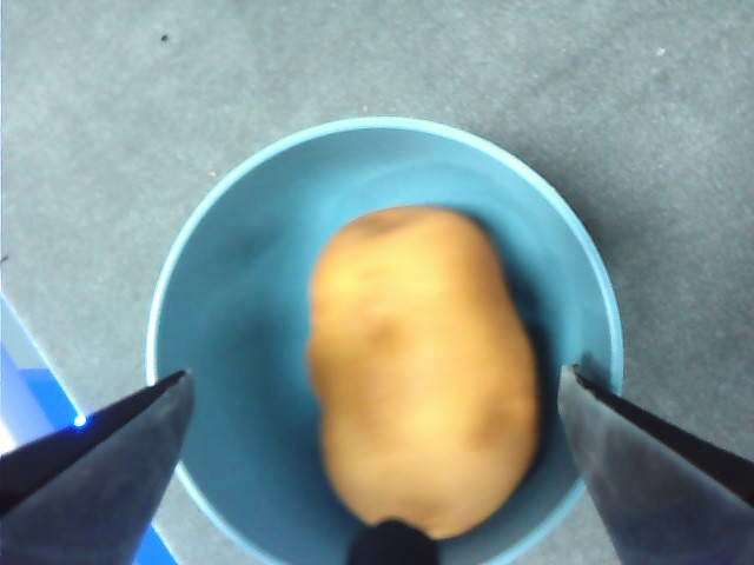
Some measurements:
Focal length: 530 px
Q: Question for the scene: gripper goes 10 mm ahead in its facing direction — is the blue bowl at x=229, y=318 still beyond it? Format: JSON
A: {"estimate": true}
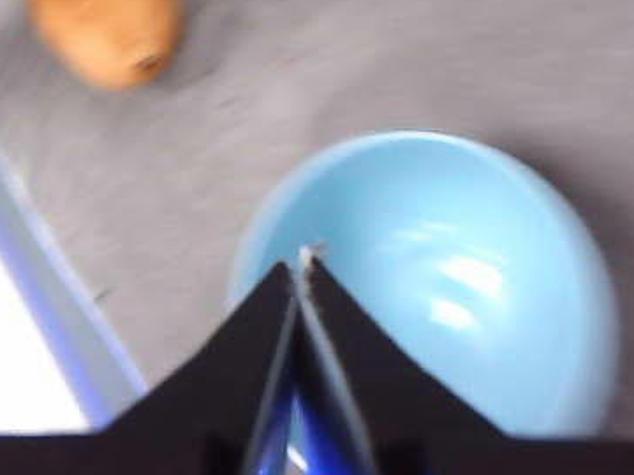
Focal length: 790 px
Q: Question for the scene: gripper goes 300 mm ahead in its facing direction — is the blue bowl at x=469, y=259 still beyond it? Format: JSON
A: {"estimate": false}
